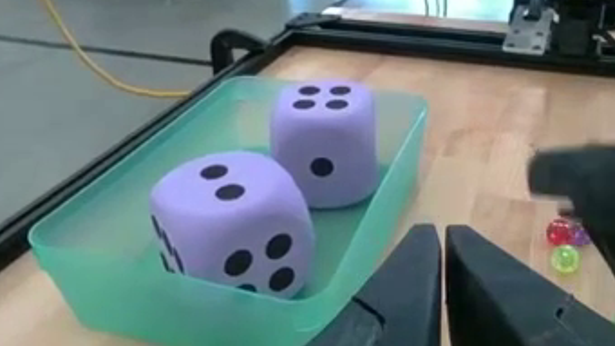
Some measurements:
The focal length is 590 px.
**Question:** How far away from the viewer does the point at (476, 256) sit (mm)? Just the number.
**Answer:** 89

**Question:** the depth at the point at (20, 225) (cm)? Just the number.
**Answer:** 45.1

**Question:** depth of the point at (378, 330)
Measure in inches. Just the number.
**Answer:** 2.6

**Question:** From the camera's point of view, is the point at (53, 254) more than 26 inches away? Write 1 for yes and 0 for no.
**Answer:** 0

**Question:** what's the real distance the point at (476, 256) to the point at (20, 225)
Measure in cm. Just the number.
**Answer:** 43.0

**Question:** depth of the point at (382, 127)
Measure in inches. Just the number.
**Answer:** 20.1

